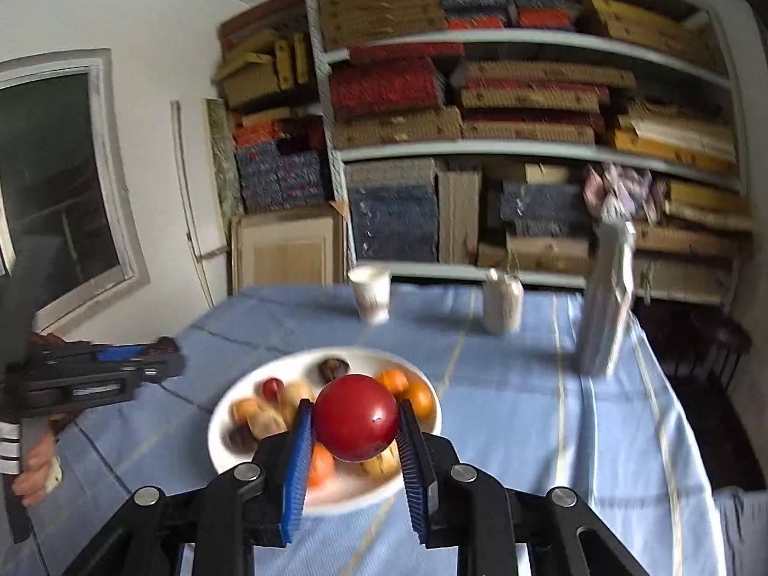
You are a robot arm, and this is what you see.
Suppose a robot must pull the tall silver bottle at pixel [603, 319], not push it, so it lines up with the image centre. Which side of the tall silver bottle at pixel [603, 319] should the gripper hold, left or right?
left

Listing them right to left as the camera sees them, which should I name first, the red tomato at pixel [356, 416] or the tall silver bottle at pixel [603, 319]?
the tall silver bottle

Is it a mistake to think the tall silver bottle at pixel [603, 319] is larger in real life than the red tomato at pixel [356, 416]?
no

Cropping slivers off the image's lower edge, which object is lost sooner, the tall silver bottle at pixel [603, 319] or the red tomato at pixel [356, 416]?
the red tomato

